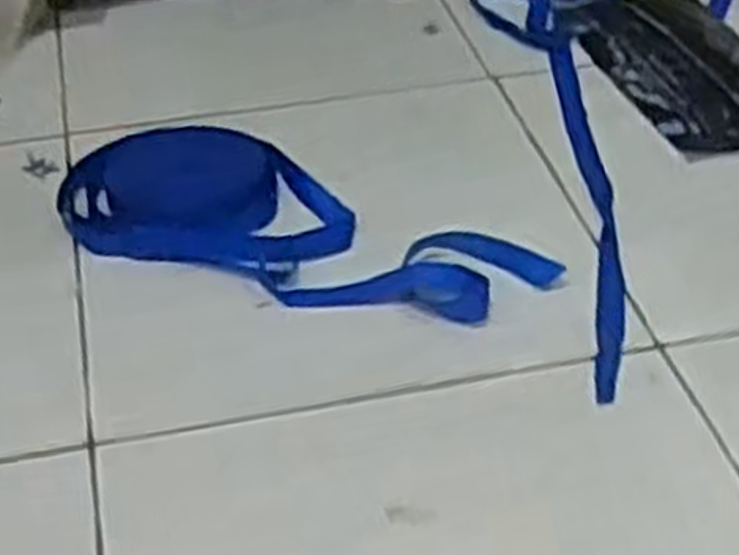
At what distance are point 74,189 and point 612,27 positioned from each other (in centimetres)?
56.0

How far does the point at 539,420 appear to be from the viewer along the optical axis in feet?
2.691

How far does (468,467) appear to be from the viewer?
78.4cm

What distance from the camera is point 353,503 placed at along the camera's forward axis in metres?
0.758

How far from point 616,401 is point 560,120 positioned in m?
0.360

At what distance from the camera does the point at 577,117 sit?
3.654ft

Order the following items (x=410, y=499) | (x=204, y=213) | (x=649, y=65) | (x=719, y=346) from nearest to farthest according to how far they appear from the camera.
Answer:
1. (x=410, y=499)
2. (x=719, y=346)
3. (x=204, y=213)
4. (x=649, y=65)

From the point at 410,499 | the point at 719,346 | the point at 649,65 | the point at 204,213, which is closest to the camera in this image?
the point at 410,499

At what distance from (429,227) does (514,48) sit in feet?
1.003

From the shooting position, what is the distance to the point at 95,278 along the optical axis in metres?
0.945

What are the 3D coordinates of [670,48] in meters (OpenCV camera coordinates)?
(0.293, -0.222, 1.200)

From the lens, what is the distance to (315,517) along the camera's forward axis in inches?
29.40

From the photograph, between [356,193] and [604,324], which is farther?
[356,193]

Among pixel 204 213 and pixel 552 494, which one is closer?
pixel 552 494

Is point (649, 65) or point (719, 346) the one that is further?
point (649, 65)

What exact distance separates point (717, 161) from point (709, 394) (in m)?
0.297

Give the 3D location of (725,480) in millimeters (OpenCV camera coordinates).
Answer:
(225, 128, 765)

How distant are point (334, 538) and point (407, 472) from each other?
7.2 cm

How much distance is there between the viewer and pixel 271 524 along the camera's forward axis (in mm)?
744

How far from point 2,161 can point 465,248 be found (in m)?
0.408

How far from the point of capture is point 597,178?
1036 mm

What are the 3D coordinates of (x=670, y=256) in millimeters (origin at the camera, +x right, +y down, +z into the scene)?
(233, -16, 947)

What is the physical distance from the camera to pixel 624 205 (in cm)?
100.0
